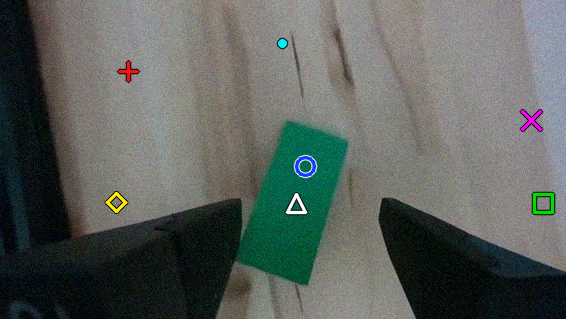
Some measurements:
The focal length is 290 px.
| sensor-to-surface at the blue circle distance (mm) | 118 |
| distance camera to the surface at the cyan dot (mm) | 127 |
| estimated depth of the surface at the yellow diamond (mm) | 134 |
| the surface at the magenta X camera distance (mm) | 120 |
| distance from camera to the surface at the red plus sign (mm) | 132 |
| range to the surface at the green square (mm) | 121 |
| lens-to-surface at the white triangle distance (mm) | 115 |
